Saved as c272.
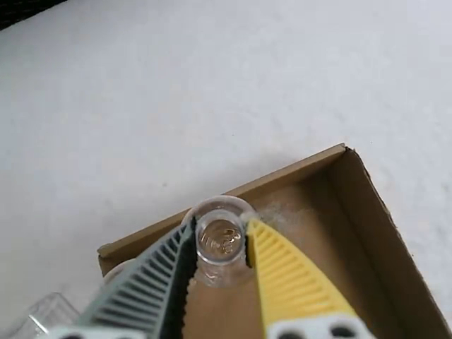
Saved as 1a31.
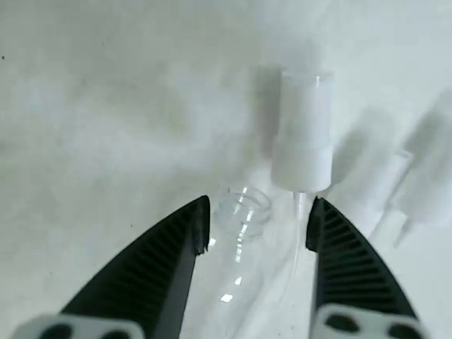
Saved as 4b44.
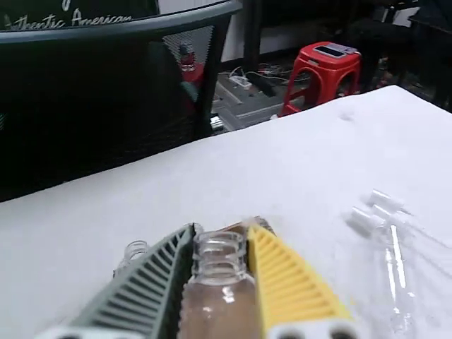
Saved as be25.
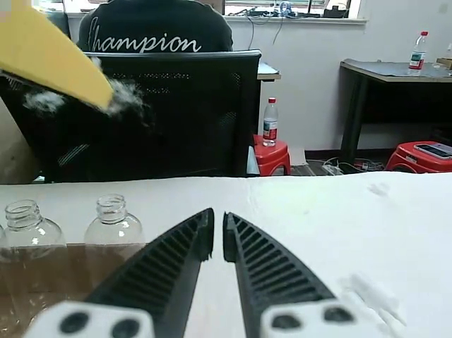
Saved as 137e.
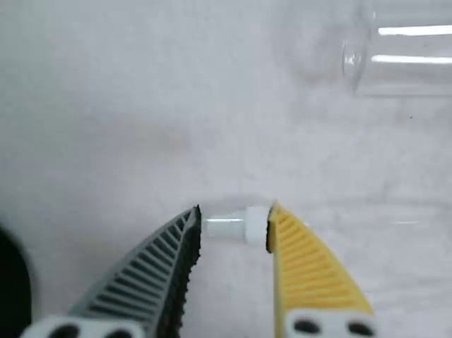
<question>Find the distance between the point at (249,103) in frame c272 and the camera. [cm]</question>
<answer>roughly 24.5 centimeters</answer>
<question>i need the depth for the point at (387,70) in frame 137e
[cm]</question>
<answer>roughly 15.9 centimeters</answer>
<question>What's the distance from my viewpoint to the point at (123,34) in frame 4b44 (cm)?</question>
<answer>roughly 44.8 centimeters</answer>
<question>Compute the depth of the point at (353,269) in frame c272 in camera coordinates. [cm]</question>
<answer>roughly 22.1 centimeters</answer>
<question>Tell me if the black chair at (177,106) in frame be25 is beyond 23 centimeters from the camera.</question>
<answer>yep</answer>
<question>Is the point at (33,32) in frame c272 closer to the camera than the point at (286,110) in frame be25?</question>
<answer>yep</answer>
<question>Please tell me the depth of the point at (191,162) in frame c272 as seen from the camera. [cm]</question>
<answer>roughly 23.7 centimeters</answer>
